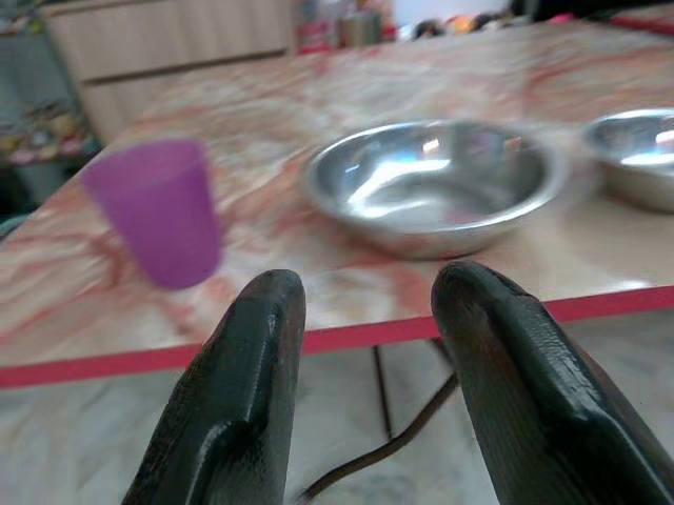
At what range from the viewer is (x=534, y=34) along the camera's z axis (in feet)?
2.832

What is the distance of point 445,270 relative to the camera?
0.333 feet

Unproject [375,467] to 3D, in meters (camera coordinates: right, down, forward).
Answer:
(0.075, 0.451, 0.896)

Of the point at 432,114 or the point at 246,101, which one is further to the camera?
the point at 246,101

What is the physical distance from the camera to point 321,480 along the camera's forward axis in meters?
0.818

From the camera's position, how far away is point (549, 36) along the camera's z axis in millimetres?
833

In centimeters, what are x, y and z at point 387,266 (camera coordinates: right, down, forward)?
(3.0, 0.8, 27.2)

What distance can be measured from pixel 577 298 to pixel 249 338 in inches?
8.67

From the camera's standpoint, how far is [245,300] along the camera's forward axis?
78 millimetres

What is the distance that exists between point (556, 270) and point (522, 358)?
212 millimetres

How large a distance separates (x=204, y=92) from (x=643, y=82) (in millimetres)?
666

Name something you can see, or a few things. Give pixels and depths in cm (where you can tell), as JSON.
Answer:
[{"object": "cup", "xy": [158, 210]}, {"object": "large bowl", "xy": [436, 185], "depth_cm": 33.2}]

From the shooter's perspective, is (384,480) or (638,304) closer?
(638,304)

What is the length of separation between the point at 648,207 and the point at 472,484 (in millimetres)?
750

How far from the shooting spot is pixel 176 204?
0.245 m

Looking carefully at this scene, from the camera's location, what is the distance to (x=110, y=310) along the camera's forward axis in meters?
0.272

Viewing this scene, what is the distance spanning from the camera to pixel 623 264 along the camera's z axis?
24.8 centimetres

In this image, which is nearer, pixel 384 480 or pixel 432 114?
pixel 432 114
